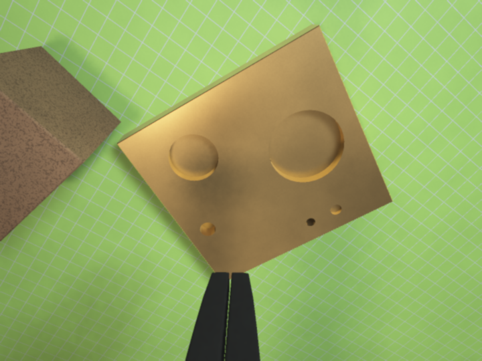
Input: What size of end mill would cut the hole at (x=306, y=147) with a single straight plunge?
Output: 5 cm
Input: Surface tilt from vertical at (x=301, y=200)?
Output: 90 degrees
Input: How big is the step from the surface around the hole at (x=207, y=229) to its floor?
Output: 1 cm
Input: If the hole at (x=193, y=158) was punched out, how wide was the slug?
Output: 3 cm
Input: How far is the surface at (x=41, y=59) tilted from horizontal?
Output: 90 degrees
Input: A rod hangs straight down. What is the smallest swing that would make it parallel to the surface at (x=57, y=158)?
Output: 90 degrees
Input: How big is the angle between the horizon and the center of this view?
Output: 65 degrees
